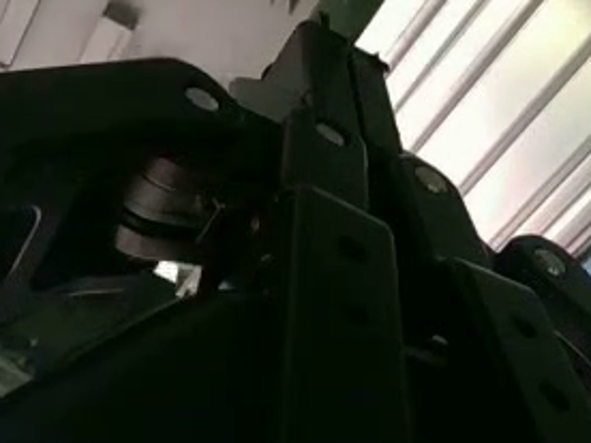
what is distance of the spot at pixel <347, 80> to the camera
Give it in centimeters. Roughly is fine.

Approximately 15 centimeters

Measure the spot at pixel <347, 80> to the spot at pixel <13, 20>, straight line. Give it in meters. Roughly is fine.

Approximately 0.30 meters

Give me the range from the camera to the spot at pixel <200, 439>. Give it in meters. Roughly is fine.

Approximately 0.07 meters

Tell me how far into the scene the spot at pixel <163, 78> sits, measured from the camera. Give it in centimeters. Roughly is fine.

Approximately 11 centimeters

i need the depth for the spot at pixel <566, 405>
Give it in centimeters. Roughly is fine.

Approximately 9 centimeters

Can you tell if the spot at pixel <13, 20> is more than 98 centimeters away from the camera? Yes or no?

No

